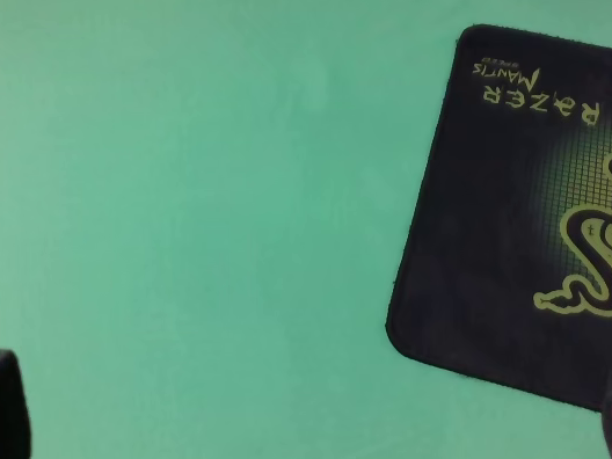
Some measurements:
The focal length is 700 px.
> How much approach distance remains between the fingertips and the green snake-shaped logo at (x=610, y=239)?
Roughly 0.256 meters.
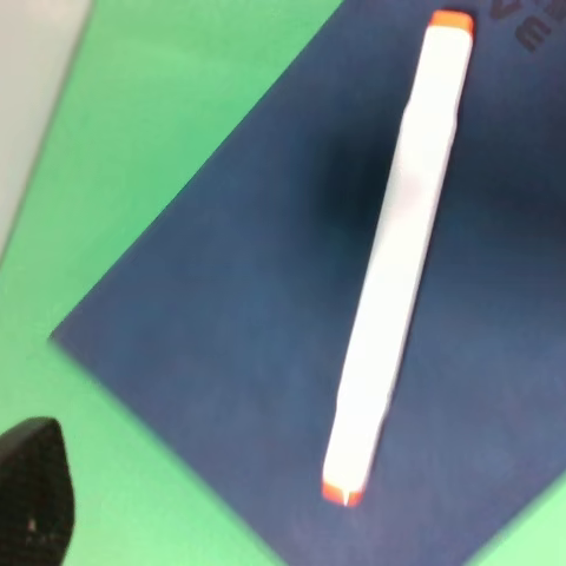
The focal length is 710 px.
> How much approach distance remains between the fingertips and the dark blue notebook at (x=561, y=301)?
Roughly 0.117 meters.
